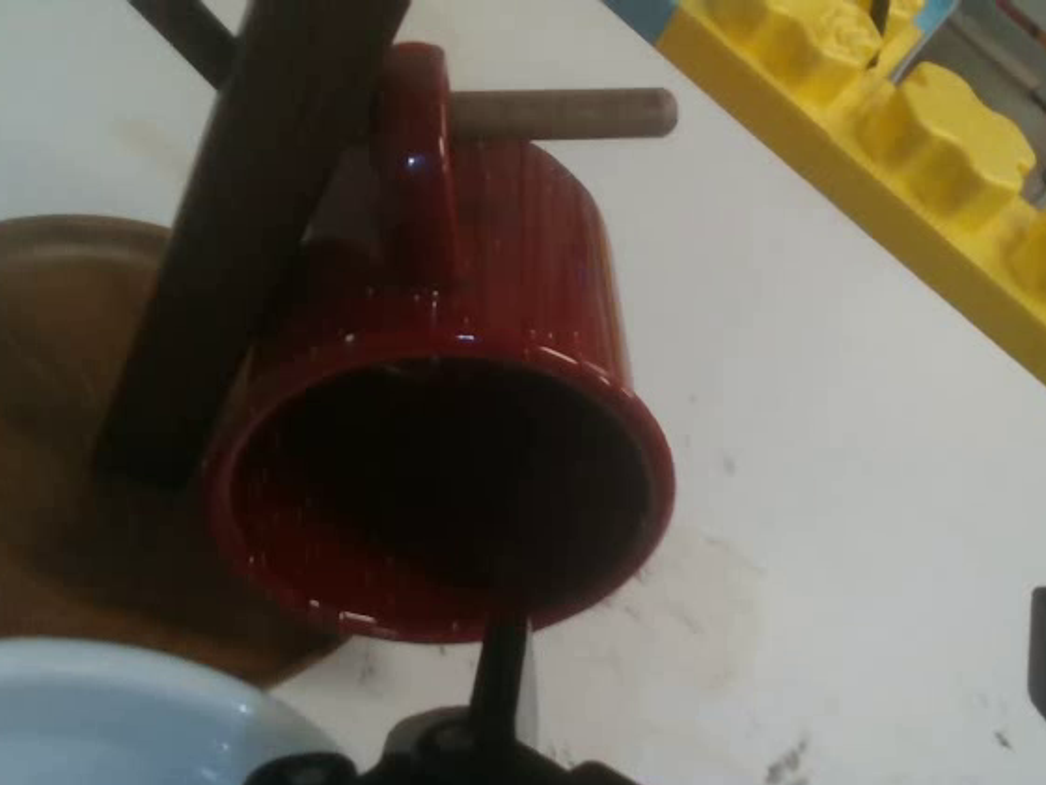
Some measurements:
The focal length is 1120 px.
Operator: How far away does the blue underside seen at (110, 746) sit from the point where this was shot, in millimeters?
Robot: 214mm
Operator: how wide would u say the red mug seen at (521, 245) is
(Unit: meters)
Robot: 0.089m
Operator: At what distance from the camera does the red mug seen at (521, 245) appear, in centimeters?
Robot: 23.3cm
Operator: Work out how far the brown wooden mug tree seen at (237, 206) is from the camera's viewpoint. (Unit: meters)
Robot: 0.219m
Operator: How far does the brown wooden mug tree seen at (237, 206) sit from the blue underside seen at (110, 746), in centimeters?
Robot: 10.5cm
